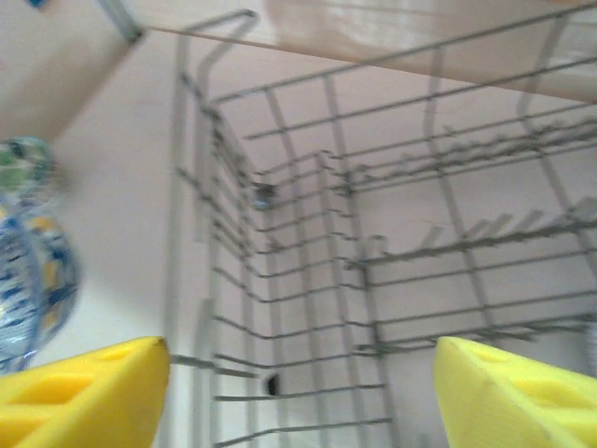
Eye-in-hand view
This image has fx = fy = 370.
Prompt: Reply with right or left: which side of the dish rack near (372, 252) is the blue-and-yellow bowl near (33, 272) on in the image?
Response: left

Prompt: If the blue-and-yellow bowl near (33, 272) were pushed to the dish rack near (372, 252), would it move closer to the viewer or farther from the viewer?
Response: farther

